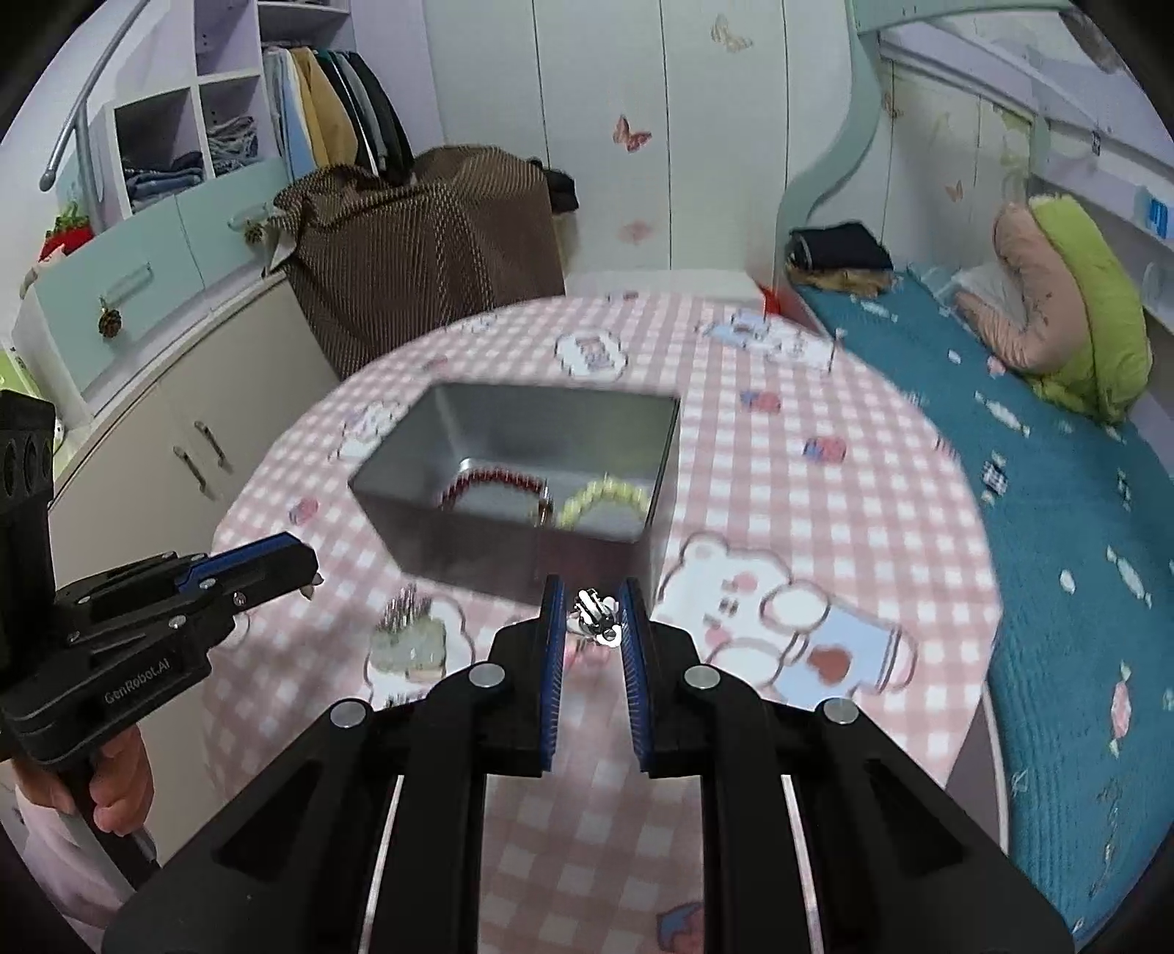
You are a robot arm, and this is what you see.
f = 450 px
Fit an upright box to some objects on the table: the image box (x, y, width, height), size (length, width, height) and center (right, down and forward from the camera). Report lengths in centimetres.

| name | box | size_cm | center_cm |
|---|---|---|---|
| gray storage box | [350, 383, 329, 222] | [15.3, 10.1, 6.7] | [-3.2, 0.7, 22.9] |

